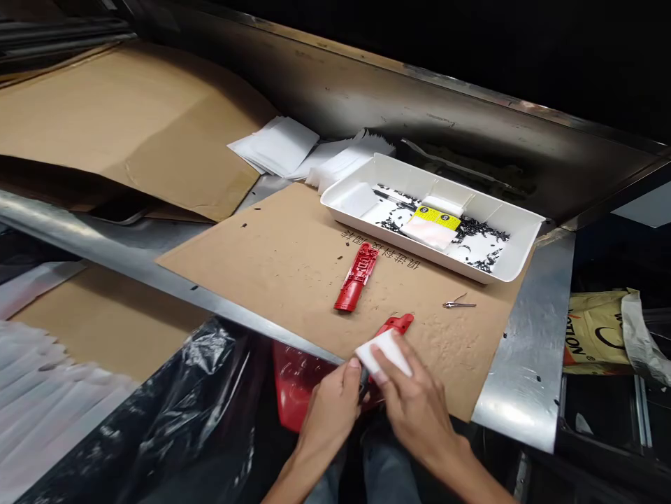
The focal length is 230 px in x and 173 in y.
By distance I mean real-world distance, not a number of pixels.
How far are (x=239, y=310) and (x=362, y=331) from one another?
0.19 meters

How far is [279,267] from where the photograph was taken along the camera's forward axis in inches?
17.21

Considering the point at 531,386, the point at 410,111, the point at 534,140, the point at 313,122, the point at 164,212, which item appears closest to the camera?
the point at 531,386

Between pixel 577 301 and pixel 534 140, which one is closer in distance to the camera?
pixel 534 140

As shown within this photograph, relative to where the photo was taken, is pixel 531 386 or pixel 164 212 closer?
pixel 531 386

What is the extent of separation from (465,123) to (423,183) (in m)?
0.16

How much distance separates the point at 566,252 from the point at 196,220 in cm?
76.5

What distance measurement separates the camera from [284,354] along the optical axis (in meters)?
0.62

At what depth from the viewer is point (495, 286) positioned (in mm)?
362

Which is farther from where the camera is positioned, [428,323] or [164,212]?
[164,212]

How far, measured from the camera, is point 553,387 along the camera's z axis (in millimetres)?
268

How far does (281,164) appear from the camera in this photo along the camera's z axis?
558 millimetres

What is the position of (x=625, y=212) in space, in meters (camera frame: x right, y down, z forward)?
(0.587, -0.108, 0.316)

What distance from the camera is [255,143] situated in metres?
0.55

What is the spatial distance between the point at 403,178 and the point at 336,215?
17.5cm

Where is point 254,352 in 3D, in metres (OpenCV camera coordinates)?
(-0.151, 0.269, 0.535)

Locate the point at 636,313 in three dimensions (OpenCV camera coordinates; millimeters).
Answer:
(760, 214, 388)

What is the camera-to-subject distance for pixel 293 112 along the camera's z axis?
622mm

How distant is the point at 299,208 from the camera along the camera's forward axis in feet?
1.65

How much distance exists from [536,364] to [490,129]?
1.806ft

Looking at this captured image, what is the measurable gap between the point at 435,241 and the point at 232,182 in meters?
0.43

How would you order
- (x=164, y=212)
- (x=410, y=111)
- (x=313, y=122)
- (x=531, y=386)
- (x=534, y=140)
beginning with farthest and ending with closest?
(x=313, y=122)
(x=164, y=212)
(x=410, y=111)
(x=534, y=140)
(x=531, y=386)

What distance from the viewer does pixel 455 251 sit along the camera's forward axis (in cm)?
40.9
